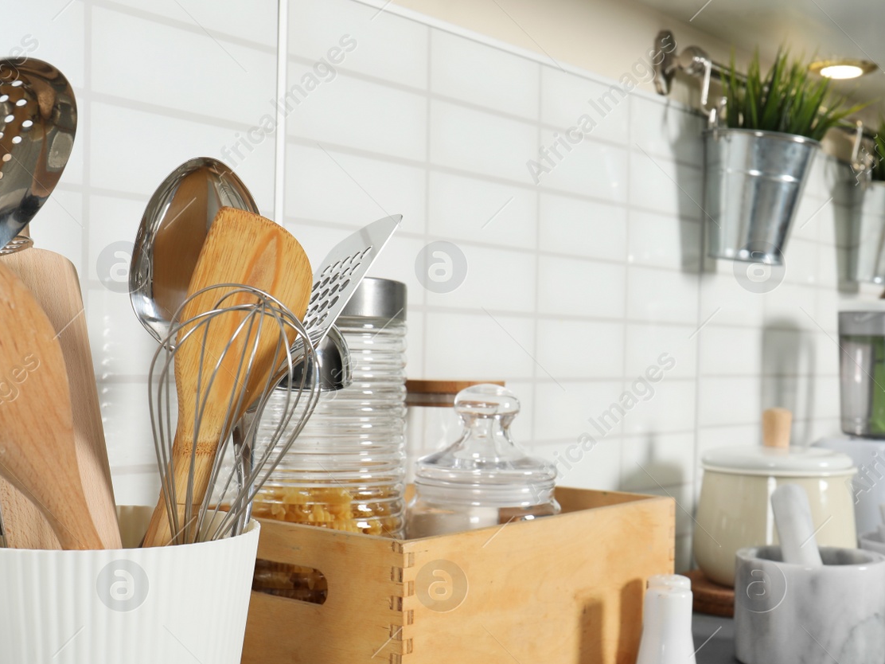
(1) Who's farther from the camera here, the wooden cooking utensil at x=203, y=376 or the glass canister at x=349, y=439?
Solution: the glass canister
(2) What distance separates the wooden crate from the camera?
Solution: 948 millimetres
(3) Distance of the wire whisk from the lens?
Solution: 831 millimetres
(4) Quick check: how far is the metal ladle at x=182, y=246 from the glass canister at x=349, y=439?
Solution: 186 millimetres
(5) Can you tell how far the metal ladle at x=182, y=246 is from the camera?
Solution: 913 millimetres
